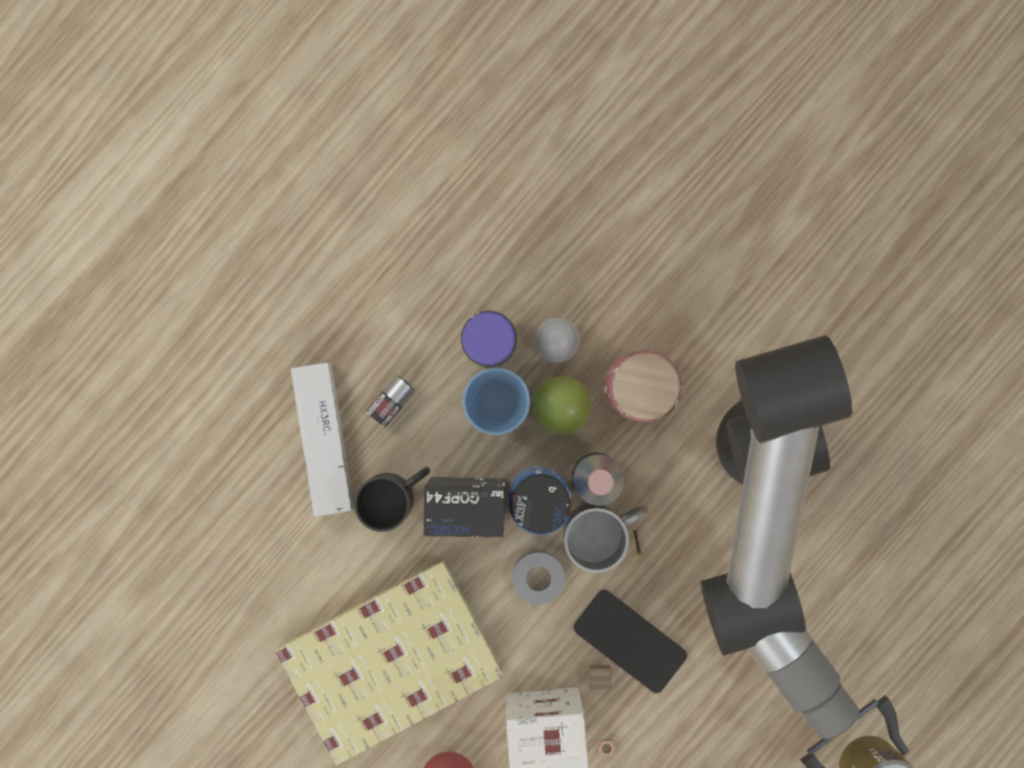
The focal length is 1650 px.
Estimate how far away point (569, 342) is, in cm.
206.0
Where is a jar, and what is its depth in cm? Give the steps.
Position in the image: (643, 386)
Opposite edges: (604, 386), (681, 386)
Span in the image = 681 - 604 = 77 px
True span ≈ 9.3 cm
Depth = focal length × true span / span in the image = 1650 × 9.3 / 77 = 199.3 cm
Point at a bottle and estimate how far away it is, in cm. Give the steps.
Position in the image: (597, 478)
Opposite edges: (578, 459), (616, 497)
Span in the image = √((616 - 578)² + (497 - 459)²) = 54 px
True span ≈ 6.6 cm
Depth = focal length × true span / span in the image = 1650 × 6.6 / 54 = 201.7 cm
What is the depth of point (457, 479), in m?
2.067
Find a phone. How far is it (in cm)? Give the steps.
Position in the image: (630, 641)
Opposite edges: (586, 607), (673, 674)
Span in the image = √((673 - 586)² + (674 - 607)²) = 110 px
True span ≈ 14.1 cm
Depth = focal length × true span / span in the image = 1650 × 14.1 / 110 = 211.5 cm
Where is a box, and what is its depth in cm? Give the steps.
Position in the image: (322, 439)
Opposite edges: (310, 365), (334, 512)
Span in the image = √((334 - 310)² + (512 - 365)²) = 149 px
True span ≈ 18.8 cm
Depth = focal length × true span / span in the image = 1650 × 18.8 / 149 = 208.2 cm
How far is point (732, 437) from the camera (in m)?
1.991
